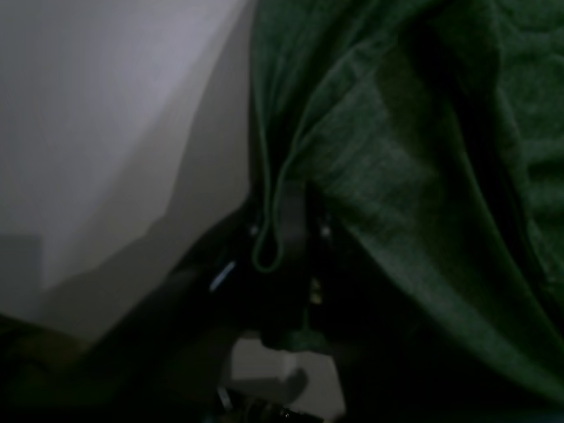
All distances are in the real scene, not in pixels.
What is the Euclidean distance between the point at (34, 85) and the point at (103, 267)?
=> approximately 67 millimeters
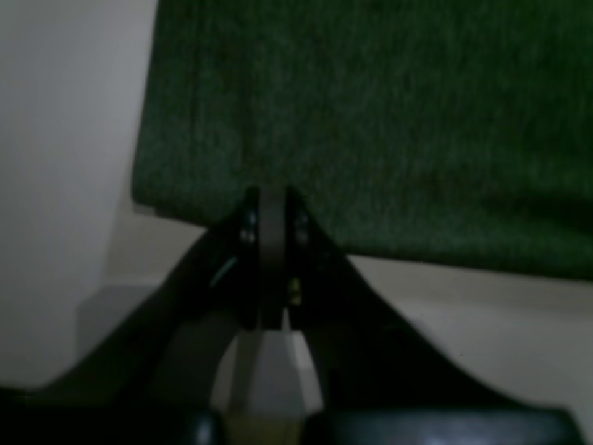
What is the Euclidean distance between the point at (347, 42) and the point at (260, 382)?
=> approximately 131 millimeters
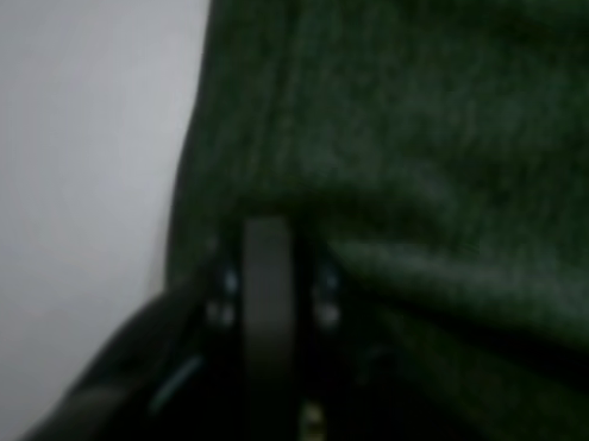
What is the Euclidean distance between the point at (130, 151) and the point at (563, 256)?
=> approximately 83 millimeters
